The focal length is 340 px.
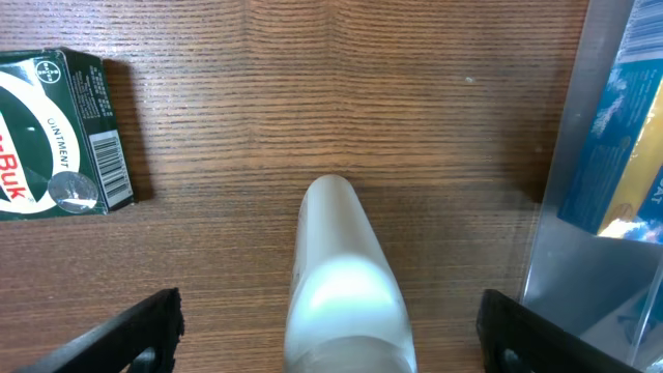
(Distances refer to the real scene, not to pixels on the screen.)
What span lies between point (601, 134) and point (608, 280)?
9.3 cm

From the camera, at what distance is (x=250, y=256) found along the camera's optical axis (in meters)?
0.17

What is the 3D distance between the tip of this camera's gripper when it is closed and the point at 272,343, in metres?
0.11

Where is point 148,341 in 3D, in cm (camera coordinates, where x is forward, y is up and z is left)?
(7.9, -3.6, 4.4)

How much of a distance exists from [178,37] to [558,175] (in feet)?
0.62

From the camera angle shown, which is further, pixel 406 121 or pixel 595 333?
pixel 595 333

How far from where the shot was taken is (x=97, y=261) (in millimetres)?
168

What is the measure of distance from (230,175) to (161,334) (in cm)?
8.8

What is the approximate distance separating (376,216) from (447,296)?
63mm

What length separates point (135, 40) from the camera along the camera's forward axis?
0.470ft

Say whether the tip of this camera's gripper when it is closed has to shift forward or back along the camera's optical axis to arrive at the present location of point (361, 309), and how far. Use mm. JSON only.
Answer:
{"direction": "back", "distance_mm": 23}

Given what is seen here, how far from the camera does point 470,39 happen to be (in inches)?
5.93

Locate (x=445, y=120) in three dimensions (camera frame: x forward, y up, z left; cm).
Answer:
(16.0, 3.2, -5.4)

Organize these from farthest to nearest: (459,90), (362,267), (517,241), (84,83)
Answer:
(517,241) > (459,90) > (84,83) > (362,267)

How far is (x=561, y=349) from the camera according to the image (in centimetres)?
6.3

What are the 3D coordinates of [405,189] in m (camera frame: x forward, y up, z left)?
(0.167, -0.001, -0.036)

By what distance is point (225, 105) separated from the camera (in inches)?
5.98

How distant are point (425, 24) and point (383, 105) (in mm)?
39

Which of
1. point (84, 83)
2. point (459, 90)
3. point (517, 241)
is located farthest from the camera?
point (517, 241)

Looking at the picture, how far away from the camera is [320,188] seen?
0.14m

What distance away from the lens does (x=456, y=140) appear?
0.16 metres

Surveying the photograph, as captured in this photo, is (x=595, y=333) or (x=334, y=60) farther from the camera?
(x=595, y=333)

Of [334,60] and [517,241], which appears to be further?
[517,241]

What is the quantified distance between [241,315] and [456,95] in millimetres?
156

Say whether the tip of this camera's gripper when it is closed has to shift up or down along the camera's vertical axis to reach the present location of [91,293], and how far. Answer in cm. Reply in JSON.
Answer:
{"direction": "down", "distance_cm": 2.1}

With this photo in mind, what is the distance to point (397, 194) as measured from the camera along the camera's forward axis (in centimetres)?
16.7

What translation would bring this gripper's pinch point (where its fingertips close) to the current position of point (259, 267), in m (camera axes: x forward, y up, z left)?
(0.078, -0.008, 0.037)
